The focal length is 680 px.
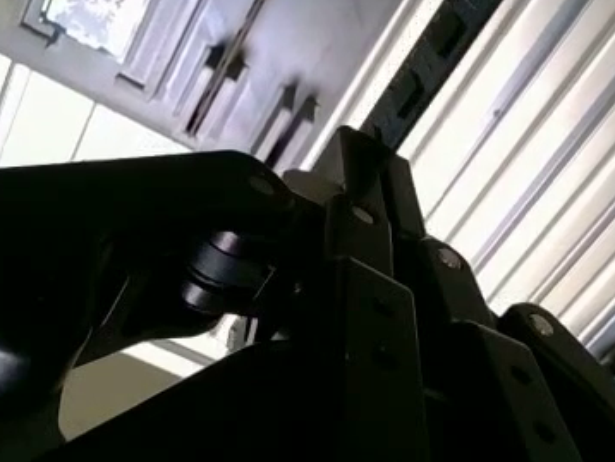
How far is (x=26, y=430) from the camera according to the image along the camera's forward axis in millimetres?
73

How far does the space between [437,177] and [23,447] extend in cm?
27.2

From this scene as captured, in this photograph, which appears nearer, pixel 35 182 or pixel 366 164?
pixel 35 182

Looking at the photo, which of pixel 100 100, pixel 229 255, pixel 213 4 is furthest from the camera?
pixel 100 100

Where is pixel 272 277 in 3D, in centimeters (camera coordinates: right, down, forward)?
(-0.6, 0.7, 10.9)

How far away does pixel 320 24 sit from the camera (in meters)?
0.281

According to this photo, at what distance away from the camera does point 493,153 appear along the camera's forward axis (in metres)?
0.315

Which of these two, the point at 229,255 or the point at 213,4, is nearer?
the point at 229,255

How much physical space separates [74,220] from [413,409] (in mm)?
47

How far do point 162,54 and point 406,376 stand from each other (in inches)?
9.05

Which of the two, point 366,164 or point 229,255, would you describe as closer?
point 229,255

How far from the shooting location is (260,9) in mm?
278

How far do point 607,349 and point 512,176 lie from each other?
4.91 inches

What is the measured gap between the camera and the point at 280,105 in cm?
29.8

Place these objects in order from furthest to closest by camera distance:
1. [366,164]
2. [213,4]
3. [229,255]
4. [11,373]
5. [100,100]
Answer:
[100,100], [213,4], [366,164], [229,255], [11,373]

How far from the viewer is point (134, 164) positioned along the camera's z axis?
0.099 meters

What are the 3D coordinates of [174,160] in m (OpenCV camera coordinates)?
(-0.020, -0.011, 0.105)

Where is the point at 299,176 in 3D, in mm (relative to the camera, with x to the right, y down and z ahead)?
(-1, -10, 128)

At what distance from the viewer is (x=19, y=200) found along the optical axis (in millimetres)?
84

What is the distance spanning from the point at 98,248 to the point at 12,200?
1.2cm

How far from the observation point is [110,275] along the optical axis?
0.091 m

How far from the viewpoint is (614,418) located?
0.097 metres

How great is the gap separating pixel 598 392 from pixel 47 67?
26.6cm
